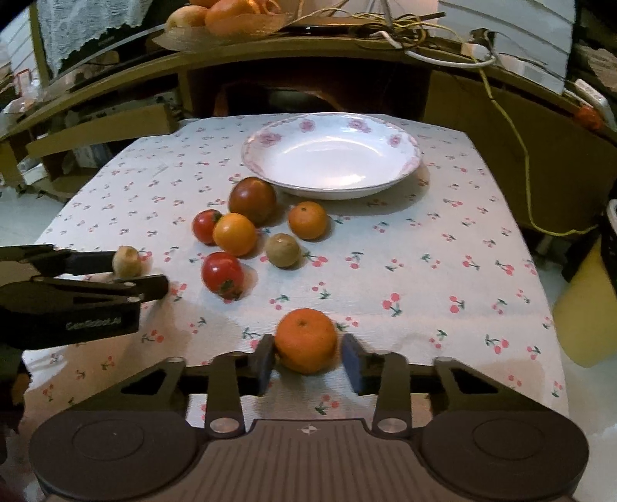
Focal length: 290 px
<question>Looking at this photo, is the spot at <98, 120> farther from the camera than the spot at <136, 351>? Yes or no?</question>
<answer>Yes</answer>
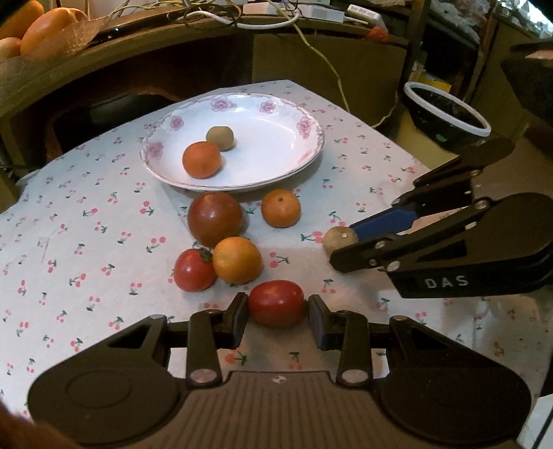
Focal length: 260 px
<question>Looking at this photo, is the spot at <364, 98> farther from the camera than the spot at <177, 360>? Yes or no?</question>
<answer>Yes</answer>
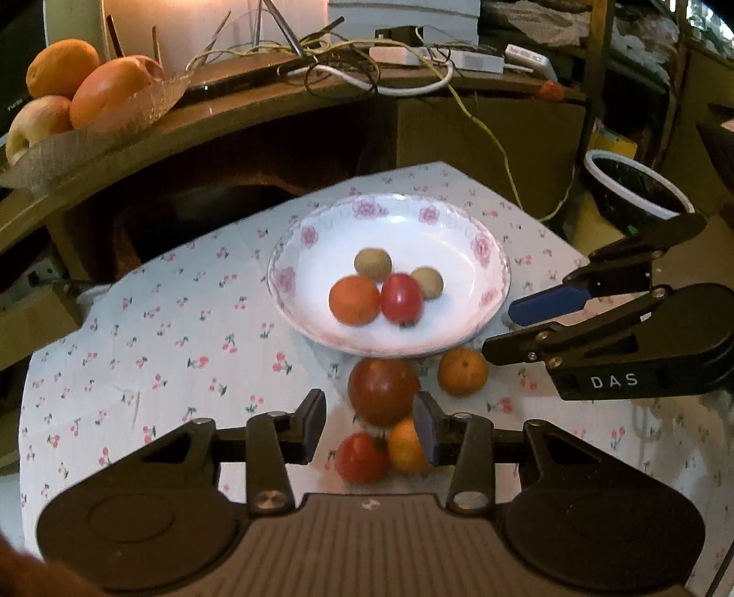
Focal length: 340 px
<question>Looking at this photo, is the spot at <156, 417> farther from the camera than the spot at <537, 475>? Yes or no?</question>
<answer>Yes</answer>
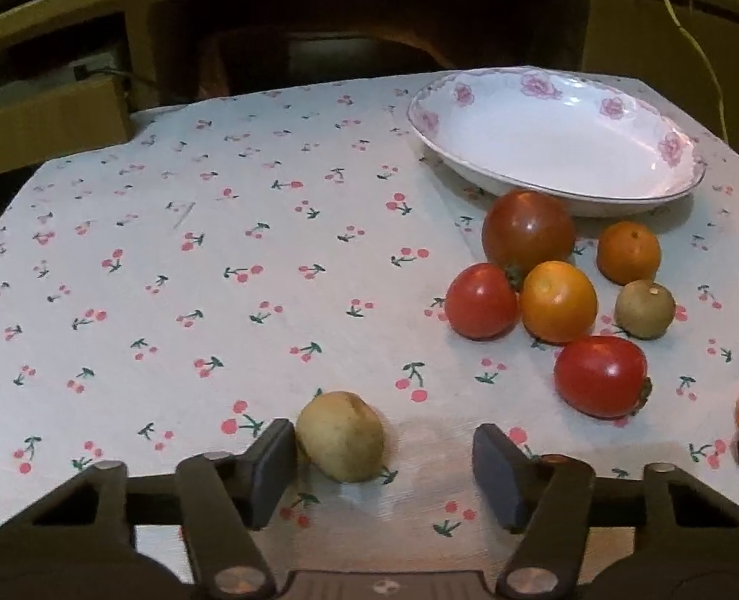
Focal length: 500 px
<question>Looking at this photo, is the spot at <37, 163> farther from the camera than the spot at <55, 501>? Yes or no?</question>
<answer>Yes</answer>
